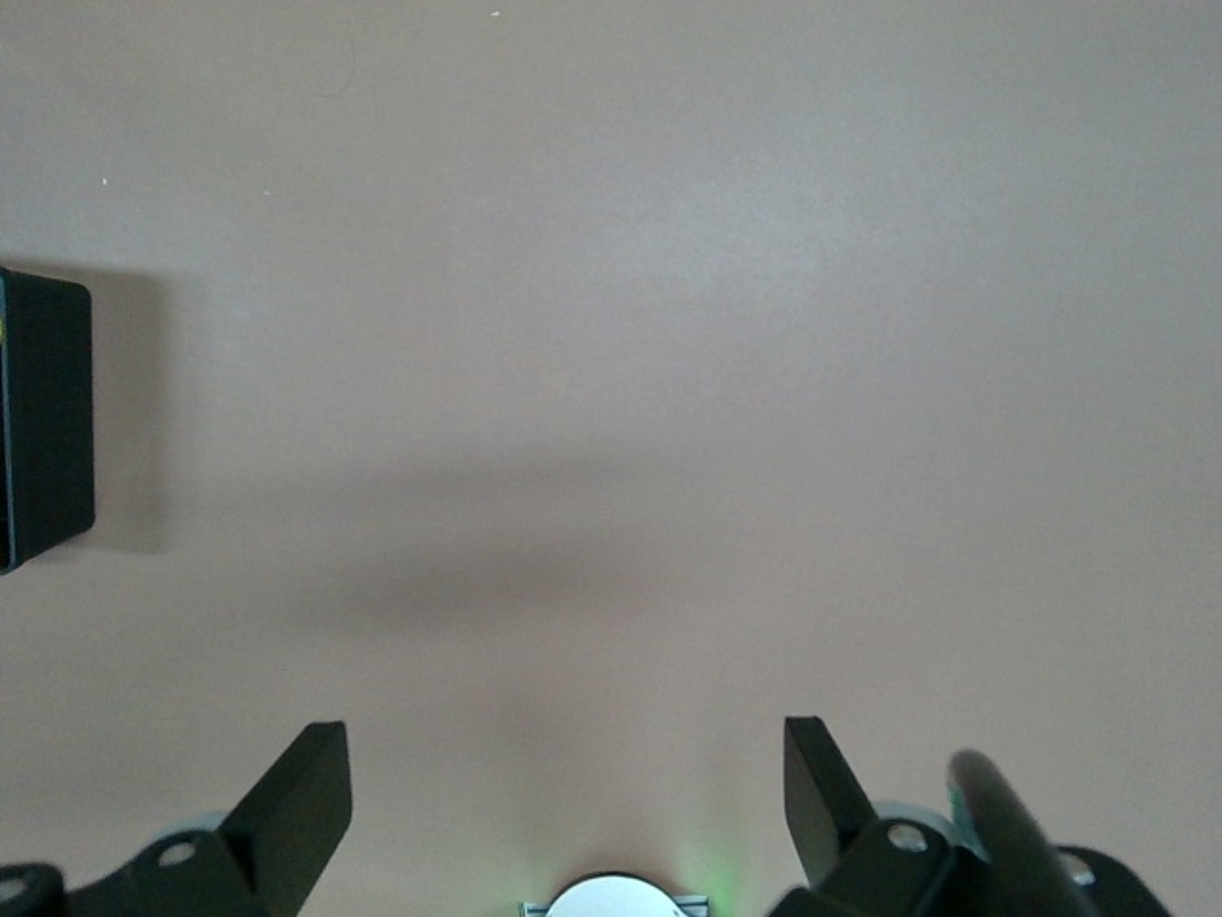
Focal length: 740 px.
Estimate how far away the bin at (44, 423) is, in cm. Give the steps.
True size ~ 22.1 cm
Opposite edges: (47, 277), (47, 549)
Size in the image = 549 - 277 = 272 px
Depth = focal length * true size / size in the image = 740 * 22.1 / 272 = 60.1 cm
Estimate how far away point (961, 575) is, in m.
0.655
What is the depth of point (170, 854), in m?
0.103
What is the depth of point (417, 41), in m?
0.600
